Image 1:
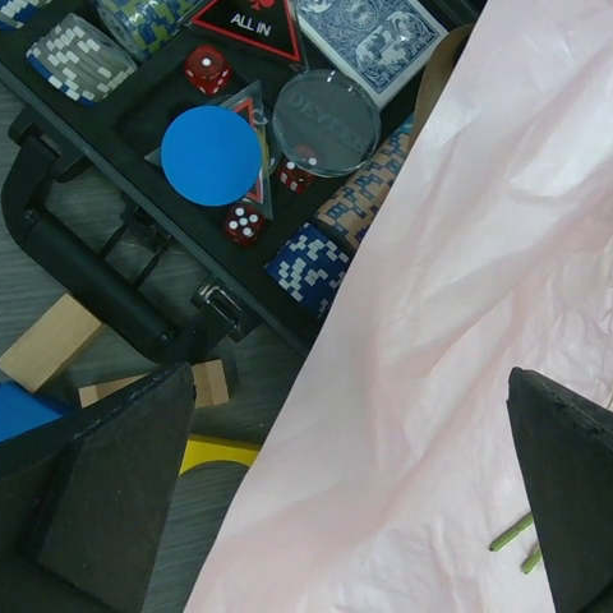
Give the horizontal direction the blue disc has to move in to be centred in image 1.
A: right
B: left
A
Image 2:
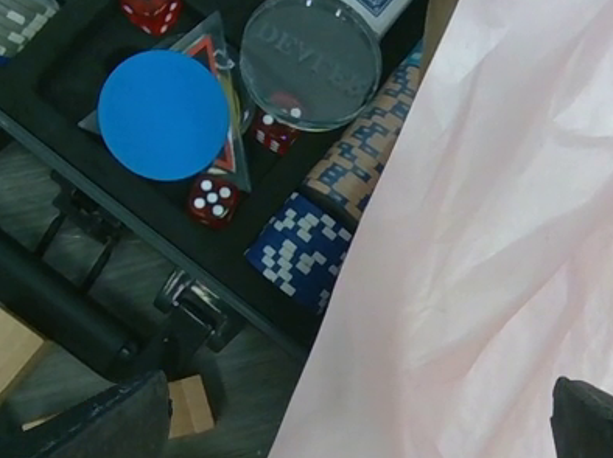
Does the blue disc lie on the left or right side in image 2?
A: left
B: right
A
